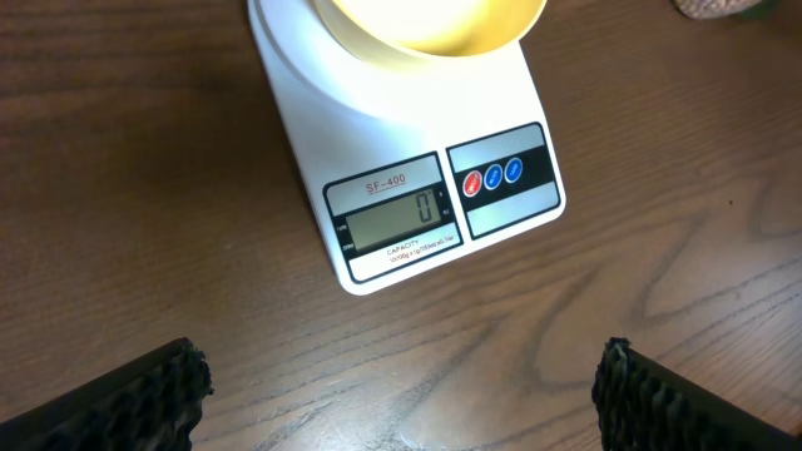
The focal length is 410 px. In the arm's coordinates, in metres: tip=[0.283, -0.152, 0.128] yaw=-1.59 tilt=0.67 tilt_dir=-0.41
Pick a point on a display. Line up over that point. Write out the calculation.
Display: at (407, 213)
Going straight down, the gripper lands at: (329, 321)
Offset right in the picture ≈ 0.037 m
Offset up in the picture ≈ 0.059 m
Picture right, in the arm's axes = (cos(yaw), sin(yaw)) = (cos(-1.59), sin(-1.59)) = (-0.019, -1.000)
Picture up, in the arm's axes = (-sin(yaw), cos(yaw)) = (1.000, -0.019)
Move = offset right × picture right + offset up × picture up = 0.037 × (-0.019, -1.000) + 0.059 × (1.000, -0.019) = (0.058, -0.038) m
Target = tip + move = (0.283, -0.152) + (0.058, -0.038) = (0.341, -0.190) m
Distance to move = √(0.058² + (-0.038)²) = 0.069 m
Lined up already (within 0.02 m)? 0.069 ≥ 0.02, so no
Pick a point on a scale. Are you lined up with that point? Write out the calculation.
Scale: at (421, 143)
Going straight down, the gripper lands at: (329, 321)
Offset right in the picture ≈ 0.043 m
Offset up in the picture ≈ 0.098 m
Picture right, in the arm's axes = (cos(yaw), sin(yaw)) = (cos(-1.59), sin(-1.59)) = (-0.019, -1.000)
Picture up, in the arm's axes = (-sin(yaw), cos(yaw)) = (1.000, -0.019)
Move = offset right × picture right + offset up × picture up = 0.043 × (-0.019, -1.000) + 0.098 × (1.000, -0.019) = (0.097, -0.045) m
Target = tip + move = (0.283, -0.152) + (0.097, -0.045) = (0.380, -0.197) m
Distance to move = √(0.097² + (-0.045)²) = 0.107 m
Lined up (within 0.02 m)? 0.107 ≥ 0.02, so no
